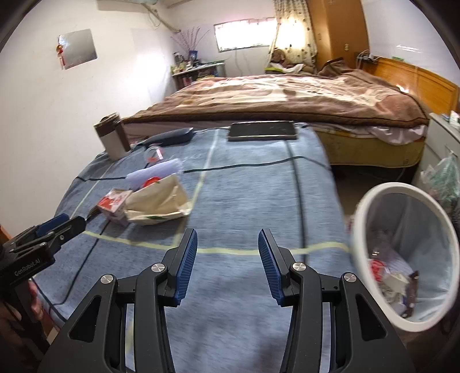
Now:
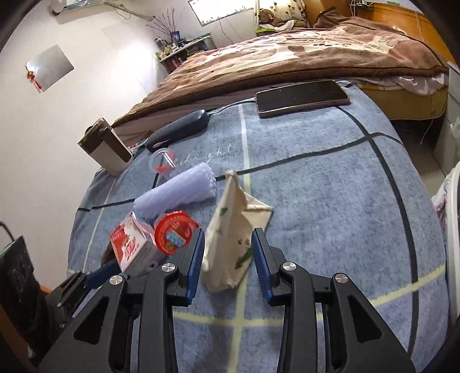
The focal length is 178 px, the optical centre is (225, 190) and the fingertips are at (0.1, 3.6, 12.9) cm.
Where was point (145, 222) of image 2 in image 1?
[130, 191]
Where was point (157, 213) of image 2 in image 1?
[139, 185]
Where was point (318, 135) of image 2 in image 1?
[258, 155]
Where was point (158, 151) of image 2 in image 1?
[153, 147]
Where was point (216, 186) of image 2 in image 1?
[182, 175]
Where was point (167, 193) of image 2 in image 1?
[150, 173]
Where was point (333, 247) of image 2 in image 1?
[240, 213]
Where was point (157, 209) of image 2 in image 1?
[140, 183]
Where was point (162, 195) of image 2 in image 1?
[145, 174]
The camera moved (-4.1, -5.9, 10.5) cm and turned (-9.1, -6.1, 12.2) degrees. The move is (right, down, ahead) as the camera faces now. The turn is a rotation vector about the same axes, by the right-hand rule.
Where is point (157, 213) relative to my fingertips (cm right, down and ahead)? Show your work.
In image 1: (139, 185)
Lens distortion: small
Corrected for the turn = (139, 185) rotated by (9.1, 6.1, -12.2) degrees = (158, 173)
Parallax in y = 173 - 213 = -40 px
Pixels from centre = 173 - 190 = -17 px
Depth = (focal length * move down - pixels from centre * move ahead) / parallax = (178 * (-5.9) - (-17) * 10.5) / (-40) = (-1050.2 - (-178.5)) / (-40) = -871.7 / (-40) = 21.8 cm
Right of the camera ~ -8.8 cm
Down from the camera ~ 2.9 cm
From the fingertips = (right, down, depth) - fingertips = (-8.8, 2.9, 21.8) - (0.1, 3.6, 12.9) = (-8.9, -0.7, 8.9) cm
Between the fingers? no
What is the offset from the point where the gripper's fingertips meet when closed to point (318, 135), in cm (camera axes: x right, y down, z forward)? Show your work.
In image 1: (258, 155)
Lens distortion: too large to triangulate
Depth by eye ~ 18.7 cm
Right of the camera ~ 11.4 cm
Down from the camera ~ -6.7 cm
From the fingertips = (right, down, depth) - fingertips = (11.4, -6.7, 18.7) - (0.1, 3.6, 12.9) = (11.3, -10.3, 5.8) cm
Between the fingers? no
